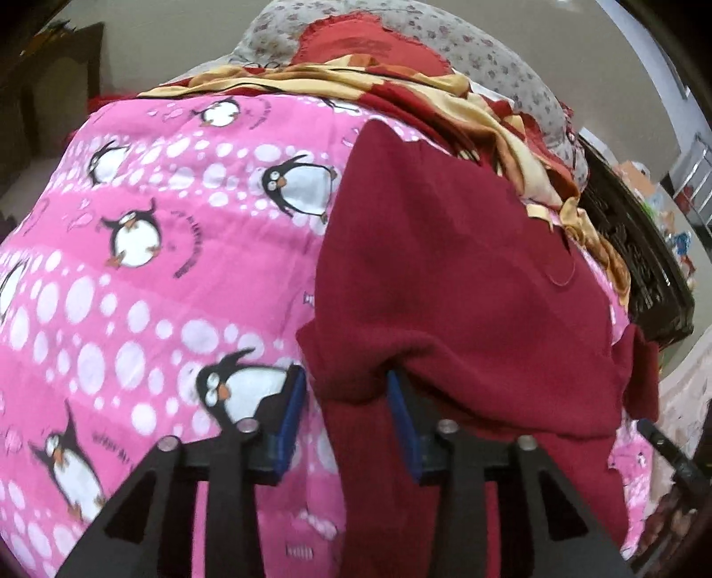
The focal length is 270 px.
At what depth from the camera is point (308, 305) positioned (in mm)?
155

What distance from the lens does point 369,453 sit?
11.6 cm

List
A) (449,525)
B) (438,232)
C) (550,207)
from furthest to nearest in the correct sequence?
(550,207) → (438,232) → (449,525)

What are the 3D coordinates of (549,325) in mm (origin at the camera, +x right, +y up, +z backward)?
(169, -17, -178)

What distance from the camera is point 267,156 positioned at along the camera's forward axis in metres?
0.17

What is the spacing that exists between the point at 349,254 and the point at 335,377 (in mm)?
57

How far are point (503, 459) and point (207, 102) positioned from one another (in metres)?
0.31

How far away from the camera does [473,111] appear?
9.56 inches

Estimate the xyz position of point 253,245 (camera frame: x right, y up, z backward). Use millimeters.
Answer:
(-54, 35, -154)

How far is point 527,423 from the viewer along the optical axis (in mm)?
139

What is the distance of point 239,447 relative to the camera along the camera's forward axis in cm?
6.7

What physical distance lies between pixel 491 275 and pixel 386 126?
121 mm

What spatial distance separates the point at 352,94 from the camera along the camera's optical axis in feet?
0.69

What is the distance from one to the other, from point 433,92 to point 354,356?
35.9cm

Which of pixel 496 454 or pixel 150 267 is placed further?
pixel 150 267

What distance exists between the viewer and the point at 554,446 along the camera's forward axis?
0.450 ft

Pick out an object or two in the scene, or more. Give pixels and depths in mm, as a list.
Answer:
- pink penguin-print quilt [134,267]: 115 mm
- dark red sweater [454,276]: 159 mm

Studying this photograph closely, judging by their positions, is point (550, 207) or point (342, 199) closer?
point (342, 199)
